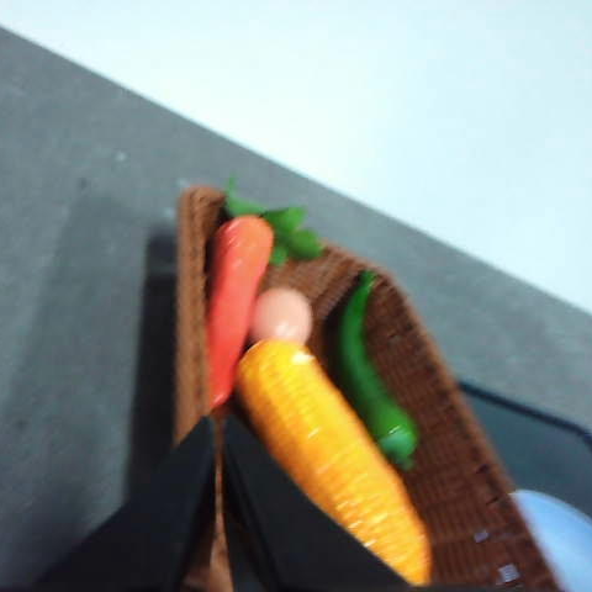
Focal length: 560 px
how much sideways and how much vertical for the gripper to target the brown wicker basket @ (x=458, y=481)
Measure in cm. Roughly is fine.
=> 13 cm right / 14 cm down
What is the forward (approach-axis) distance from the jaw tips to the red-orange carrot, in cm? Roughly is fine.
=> 25 cm
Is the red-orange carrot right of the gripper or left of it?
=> right
